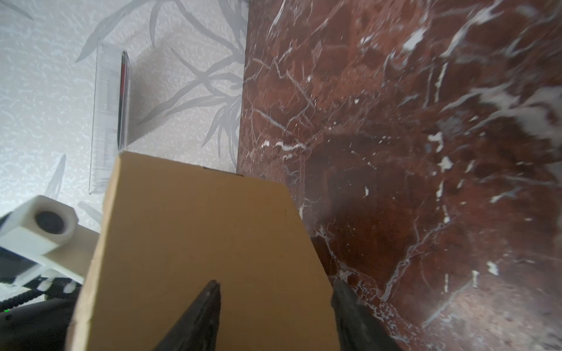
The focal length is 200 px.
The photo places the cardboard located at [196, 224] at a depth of 0.143 m.
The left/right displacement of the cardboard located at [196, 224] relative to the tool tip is 0.057 m left.
